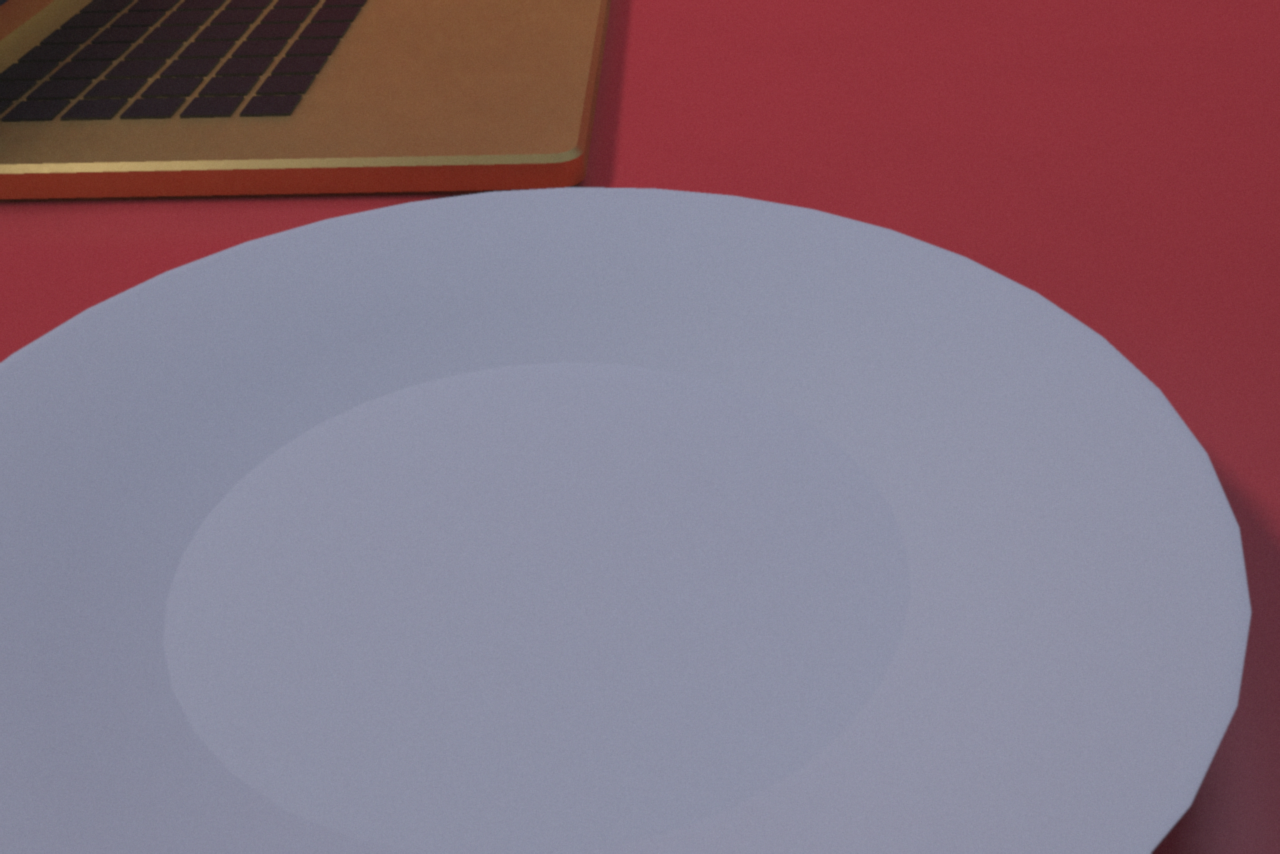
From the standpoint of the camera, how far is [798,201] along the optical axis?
37.0cm

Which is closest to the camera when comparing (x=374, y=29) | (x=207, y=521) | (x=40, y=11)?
(x=207, y=521)

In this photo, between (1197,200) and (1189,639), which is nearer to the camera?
(1189,639)

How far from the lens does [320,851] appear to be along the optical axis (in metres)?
0.18

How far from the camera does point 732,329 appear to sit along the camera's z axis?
29.4cm

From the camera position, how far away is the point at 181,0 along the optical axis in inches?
20.23

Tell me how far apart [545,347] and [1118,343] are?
0.436 feet

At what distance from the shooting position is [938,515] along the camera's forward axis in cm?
24.0

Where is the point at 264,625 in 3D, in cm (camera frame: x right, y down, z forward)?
(-6.5, 3.4, 22.5)

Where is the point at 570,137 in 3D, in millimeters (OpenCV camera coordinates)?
(-21, -86, 383)

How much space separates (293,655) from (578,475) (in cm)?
6.7

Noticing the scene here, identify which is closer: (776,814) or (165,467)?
(776,814)

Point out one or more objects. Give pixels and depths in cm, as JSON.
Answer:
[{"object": "plate", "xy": [602, 549], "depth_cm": 23.9}]

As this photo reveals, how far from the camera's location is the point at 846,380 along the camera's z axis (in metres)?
0.28

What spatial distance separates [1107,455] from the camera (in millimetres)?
232

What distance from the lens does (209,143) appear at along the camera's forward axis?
1.274 ft

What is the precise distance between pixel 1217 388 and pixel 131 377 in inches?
9.16

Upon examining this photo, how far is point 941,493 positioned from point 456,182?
192mm
